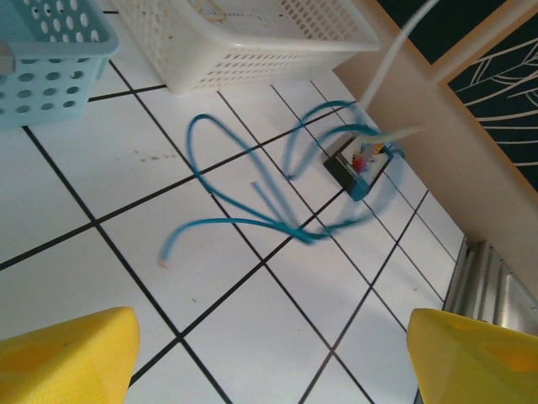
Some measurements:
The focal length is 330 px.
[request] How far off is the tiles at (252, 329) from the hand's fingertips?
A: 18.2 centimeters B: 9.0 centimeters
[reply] A
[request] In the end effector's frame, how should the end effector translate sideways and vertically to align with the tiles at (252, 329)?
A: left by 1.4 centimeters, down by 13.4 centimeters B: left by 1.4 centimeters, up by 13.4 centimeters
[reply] A
